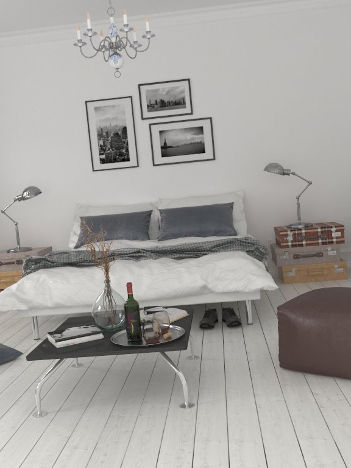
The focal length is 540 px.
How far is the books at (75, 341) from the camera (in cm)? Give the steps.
Edges: (47, 338), (103, 337)
Real size ≈ 30.7 cm
Size in pixels = √((103 - 47)² + (338 - 337)²) = 56 px
Distance = focal length × real size / size in pixels = 540 × 30.7 / 56 = 296.0 cm
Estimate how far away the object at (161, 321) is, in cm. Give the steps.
Edges: (155, 312), (167, 332)
Real size ≈ 12.6 cm
Size in pixels = √((167 - 155)² + (332 - 312)²) = 23 px
Distance = focal length × real size / size in pixels = 540 × 12.6 / 23 = 295.8 cm
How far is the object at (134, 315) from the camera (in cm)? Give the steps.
Edges: (128, 282), (134, 342)
Real size ≈ 31.4 cm
Size in pixels = √((134 - 128)² + (342 - 282)²) = 60 px
Distance = focal length × real size / size in pixels = 540 × 31.4 / 60 = 282.6 cm
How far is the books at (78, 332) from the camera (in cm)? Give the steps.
Edges: (49, 337), (97, 327)
Real size ≈ 27.2 cm
Size in pixels = √((97 - 49)² + (337 - 327)²) = 49 px
Distance = focal length × real size / size in pixels = 540 × 27.2 / 49 = 299.8 cm
